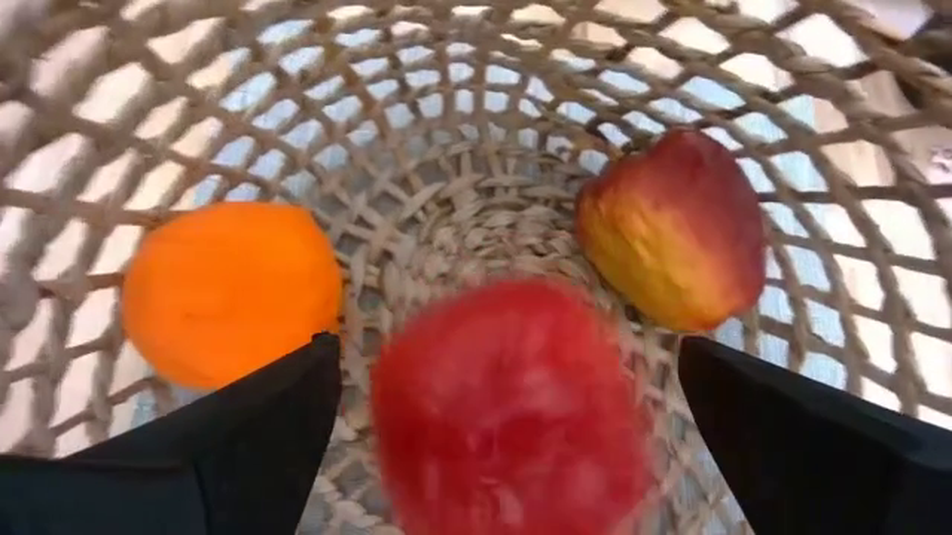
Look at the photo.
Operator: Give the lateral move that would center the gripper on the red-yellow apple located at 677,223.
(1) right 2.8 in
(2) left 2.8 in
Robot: 1
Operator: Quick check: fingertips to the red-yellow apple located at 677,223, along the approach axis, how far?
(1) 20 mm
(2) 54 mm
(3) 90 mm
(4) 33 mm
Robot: 3
